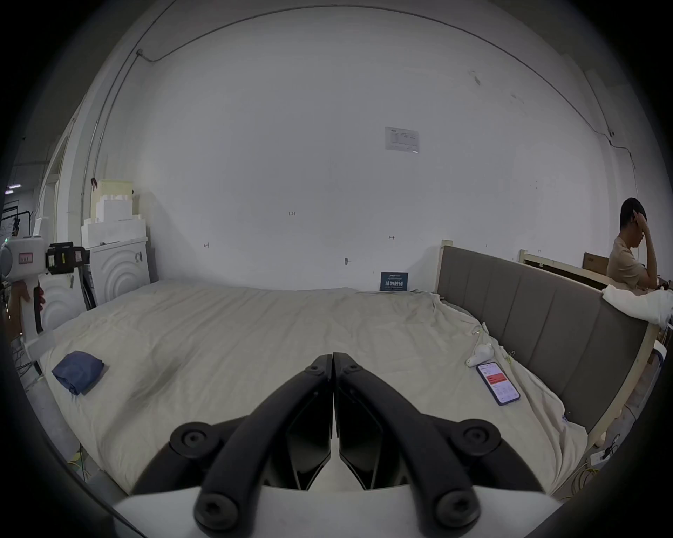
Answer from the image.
If I'm looking through this camera, how far away is the spot at <226, 218>?
=> 121.9 cm
How far off is the spot at <311, 331> from the spot at <182, 379>?
=> 46.4 cm
How far would I have to move to get from the spot at <395, 346> to the spot at <420, 287> in a straight line?
=> 77.4 cm
Say the depth of the spot at <395, 346>.
=> 60.9 cm
Estimate how far from the lens the spot at <222, 128> is.
=> 106.8 cm
What's the depth of the spot at <182, 379> in this frame?
=> 37.3 cm
